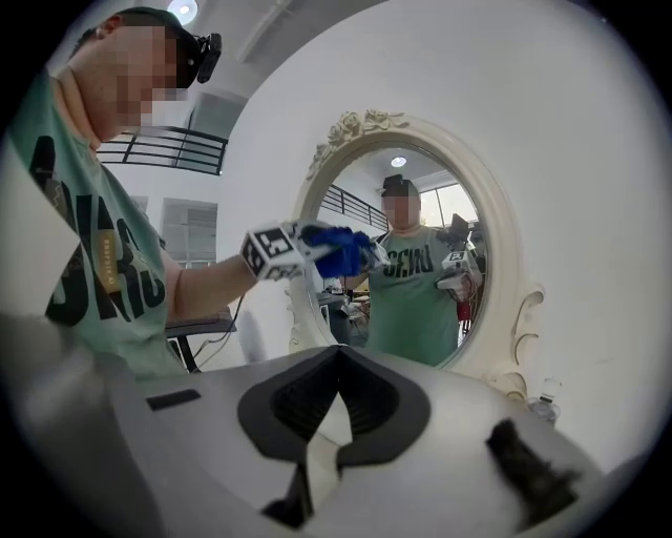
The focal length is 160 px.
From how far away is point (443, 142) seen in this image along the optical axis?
19.1cm

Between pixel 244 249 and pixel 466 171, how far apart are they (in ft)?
1.20

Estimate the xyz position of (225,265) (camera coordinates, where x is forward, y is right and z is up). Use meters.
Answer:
(0.293, -0.238, 0.012)

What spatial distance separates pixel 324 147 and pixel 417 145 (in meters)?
0.23

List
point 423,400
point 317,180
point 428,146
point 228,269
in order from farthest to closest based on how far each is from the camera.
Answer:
point 317,180, point 228,269, point 428,146, point 423,400

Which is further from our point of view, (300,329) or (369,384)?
(300,329)

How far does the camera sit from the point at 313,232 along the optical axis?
323mm

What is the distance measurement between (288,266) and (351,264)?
0.15 m

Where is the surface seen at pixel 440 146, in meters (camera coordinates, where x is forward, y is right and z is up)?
(0.197, 0.168, 0.206)

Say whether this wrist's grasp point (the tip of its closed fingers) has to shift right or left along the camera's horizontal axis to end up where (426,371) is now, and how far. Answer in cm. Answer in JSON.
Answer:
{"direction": "right", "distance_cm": 5.2}

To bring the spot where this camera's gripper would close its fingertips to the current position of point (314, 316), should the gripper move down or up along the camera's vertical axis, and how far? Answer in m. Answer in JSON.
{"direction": "down", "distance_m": 0.076}

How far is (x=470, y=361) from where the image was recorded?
7.14 inches

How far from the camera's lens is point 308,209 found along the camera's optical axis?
41.9cm

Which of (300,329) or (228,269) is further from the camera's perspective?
(300,329)

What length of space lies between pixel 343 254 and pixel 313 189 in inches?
8.41

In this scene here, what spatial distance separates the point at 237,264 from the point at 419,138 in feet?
1.40

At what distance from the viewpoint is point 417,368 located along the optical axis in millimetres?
72

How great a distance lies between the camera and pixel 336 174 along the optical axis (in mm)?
393

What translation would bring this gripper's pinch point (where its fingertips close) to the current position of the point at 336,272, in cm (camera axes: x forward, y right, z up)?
(23.5, 0.2, 5.0)

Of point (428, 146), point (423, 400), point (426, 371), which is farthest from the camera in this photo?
point (428, 146)

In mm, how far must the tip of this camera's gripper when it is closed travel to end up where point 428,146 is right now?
338

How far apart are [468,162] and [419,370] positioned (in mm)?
285

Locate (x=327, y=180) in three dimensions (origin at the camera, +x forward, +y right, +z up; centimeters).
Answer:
(39.7, -3.1, 24.7)

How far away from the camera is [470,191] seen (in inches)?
7.32

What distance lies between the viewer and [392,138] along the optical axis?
10.54 inches

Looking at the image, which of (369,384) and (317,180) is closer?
(369,384)

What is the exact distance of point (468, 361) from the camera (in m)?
0.18
